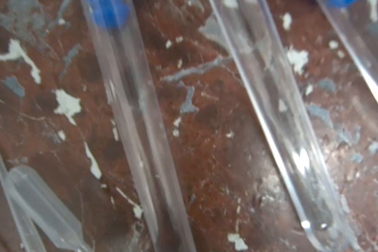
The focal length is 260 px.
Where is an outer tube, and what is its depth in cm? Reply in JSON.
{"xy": [124, 85], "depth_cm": 9.3}
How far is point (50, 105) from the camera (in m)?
0.096
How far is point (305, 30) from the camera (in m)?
0.085
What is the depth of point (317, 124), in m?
0.091
